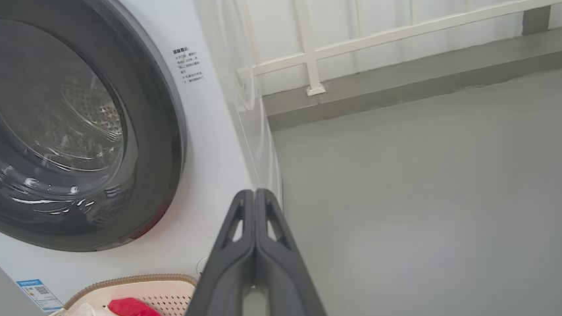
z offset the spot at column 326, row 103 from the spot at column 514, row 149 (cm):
40
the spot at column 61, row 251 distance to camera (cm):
61
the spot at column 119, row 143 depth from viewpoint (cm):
51
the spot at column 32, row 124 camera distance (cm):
52
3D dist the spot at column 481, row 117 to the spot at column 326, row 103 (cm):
52
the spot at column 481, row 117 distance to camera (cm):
110
